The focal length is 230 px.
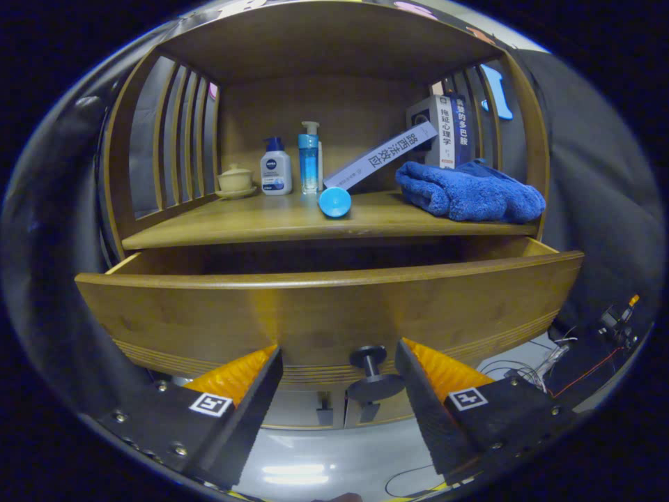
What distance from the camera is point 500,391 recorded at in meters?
0.056

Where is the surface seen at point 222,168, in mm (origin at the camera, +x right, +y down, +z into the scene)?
(-272, -233, 476)

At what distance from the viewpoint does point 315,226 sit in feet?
0.645

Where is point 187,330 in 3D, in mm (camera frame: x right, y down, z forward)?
(-104, 63, 127)

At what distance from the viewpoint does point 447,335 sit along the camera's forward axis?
0.149 m

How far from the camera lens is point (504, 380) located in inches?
2.49

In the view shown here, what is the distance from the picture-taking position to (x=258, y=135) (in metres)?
0.455

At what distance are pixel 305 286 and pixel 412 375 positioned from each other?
0.082 m

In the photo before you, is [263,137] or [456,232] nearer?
[456,232]

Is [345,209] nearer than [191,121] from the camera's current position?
Yes

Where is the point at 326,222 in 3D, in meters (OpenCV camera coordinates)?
(-0.007, -0.030, 0.206)

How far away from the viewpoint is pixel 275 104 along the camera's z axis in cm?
42.5

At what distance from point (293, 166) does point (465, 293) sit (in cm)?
47.2

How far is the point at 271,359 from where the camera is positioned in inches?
4.59

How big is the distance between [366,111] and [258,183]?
329 mm

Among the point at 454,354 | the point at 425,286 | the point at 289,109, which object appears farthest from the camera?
the point at 289,109

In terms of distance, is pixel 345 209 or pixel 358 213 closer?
pixel 345 209

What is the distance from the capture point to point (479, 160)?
305 millimetres

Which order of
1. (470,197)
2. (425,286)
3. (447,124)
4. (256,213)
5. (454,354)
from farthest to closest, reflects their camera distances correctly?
(447,124) → (256,213) → (470,197) → (454,354) → (425,286)

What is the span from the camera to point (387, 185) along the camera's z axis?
0.524 m

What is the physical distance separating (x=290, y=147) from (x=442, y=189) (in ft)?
1.281

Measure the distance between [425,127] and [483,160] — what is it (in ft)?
0.401

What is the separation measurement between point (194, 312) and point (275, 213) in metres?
0.167
